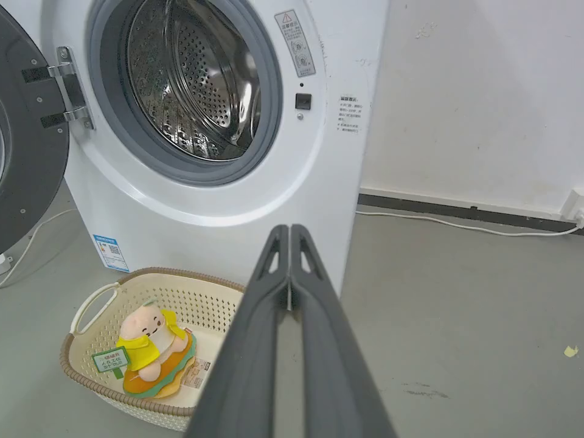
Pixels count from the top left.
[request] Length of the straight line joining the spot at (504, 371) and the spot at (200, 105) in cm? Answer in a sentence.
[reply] The distance of the spot at (504, 371) from the spot at (200, 105) is about 94 cm.
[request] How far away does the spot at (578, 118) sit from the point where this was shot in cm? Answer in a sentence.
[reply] Measured from the camera, the spot at (578, 118) is 77 cm away.
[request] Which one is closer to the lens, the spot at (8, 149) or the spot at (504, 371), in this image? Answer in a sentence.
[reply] In the depth comparison of the spot at (8, 149) and the spot at (504, 371), the closer one is the spot at (8, 149).
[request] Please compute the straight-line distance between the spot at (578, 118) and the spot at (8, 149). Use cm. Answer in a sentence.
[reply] The vector from the spot at (578, 118) to the spot at (8, 149) has a length of 125 cm.
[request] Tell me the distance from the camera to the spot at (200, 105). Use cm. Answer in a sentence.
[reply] The picture puts the spot at (200, 105) at a depth of 81 cm.
